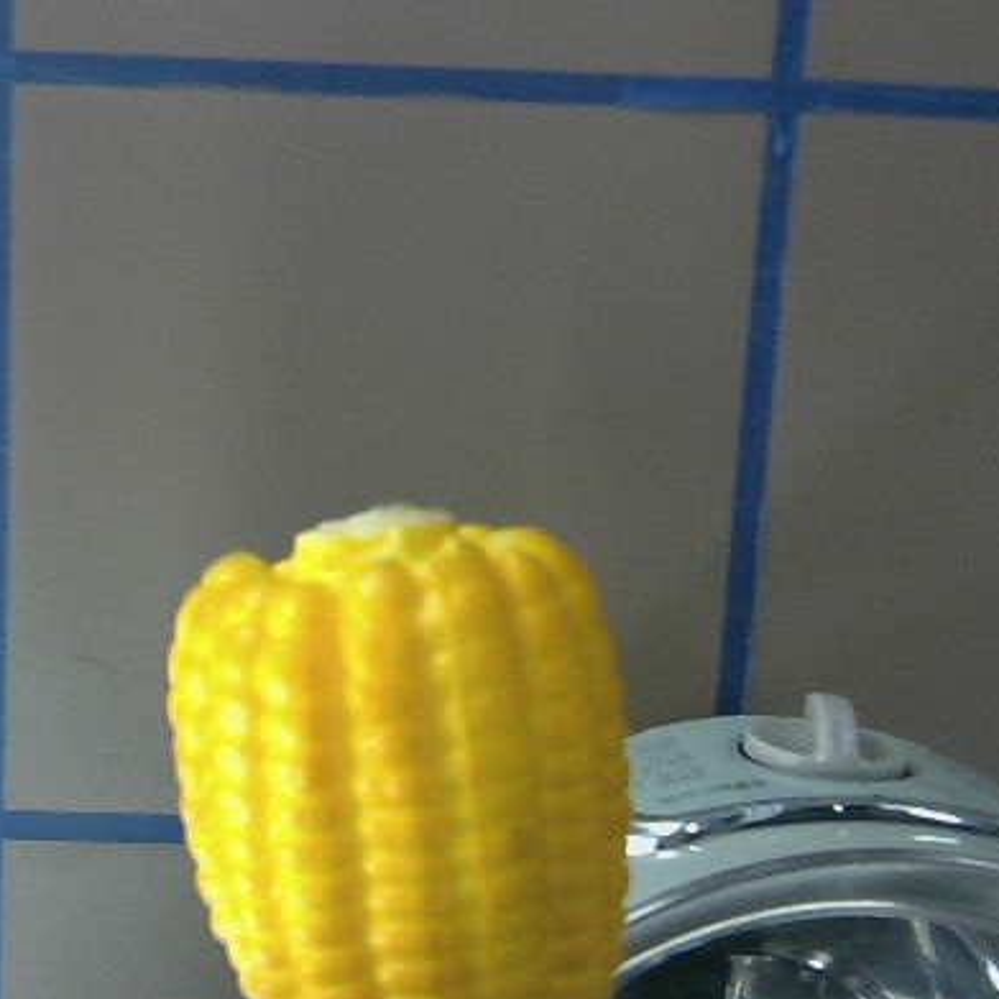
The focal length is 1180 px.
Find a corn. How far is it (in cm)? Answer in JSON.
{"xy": [399, 696], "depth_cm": 11.8}
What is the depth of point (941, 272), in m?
0.37
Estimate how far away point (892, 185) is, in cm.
36.6
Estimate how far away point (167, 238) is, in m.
0.37
